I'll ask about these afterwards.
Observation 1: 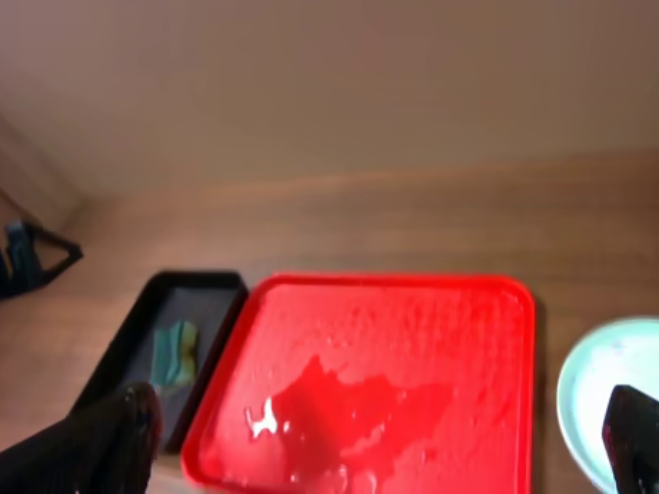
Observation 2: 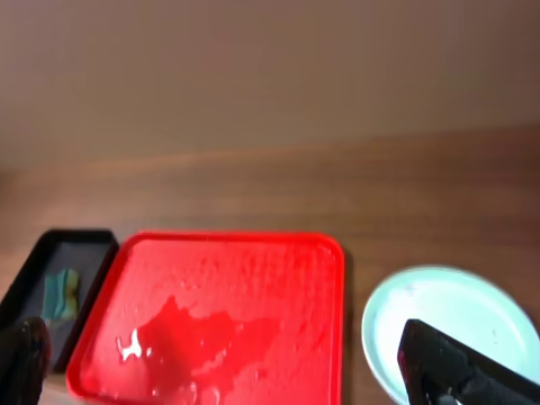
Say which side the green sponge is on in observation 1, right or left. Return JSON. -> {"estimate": "left"}
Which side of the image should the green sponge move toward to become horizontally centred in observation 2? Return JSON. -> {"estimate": "right"}
